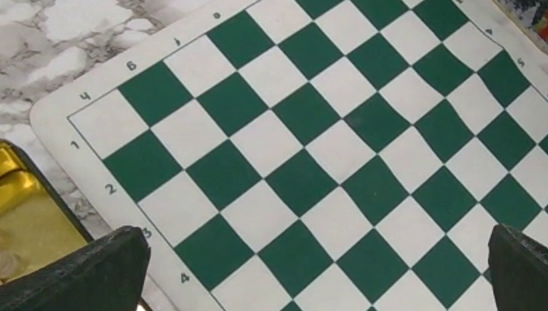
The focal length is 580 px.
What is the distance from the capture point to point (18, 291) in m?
0.104

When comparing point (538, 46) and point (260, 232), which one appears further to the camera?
point (538, 46)

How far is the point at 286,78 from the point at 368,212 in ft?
0.377

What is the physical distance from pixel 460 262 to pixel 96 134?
0.850 feet

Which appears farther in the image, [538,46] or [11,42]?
[538,46]

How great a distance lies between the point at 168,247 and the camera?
37.0 cm

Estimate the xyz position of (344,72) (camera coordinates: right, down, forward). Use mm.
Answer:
(54, -62, 430)

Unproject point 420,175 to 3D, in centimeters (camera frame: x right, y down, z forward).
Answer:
(10.6, 1.4, 40.6)

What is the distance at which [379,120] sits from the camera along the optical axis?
41.8cm

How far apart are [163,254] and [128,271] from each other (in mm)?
233

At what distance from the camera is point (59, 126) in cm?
39.2

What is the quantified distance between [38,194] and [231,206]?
117 millimetres

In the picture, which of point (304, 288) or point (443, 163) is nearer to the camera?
point (304, 288)

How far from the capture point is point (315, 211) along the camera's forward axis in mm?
388

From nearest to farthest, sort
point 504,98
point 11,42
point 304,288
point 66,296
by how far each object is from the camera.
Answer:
point 66,296
point 304,288
point 11,42
point 504,98

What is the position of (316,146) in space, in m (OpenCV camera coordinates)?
(0.031, -0.006, 0.405)

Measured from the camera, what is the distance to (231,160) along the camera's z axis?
395 mm

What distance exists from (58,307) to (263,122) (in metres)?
0.307

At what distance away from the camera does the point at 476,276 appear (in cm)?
38.4

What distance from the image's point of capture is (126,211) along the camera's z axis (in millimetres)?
376

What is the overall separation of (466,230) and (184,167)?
0.653 feet

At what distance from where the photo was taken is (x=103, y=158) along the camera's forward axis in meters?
0.387

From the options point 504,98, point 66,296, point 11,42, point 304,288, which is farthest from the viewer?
point 504,98
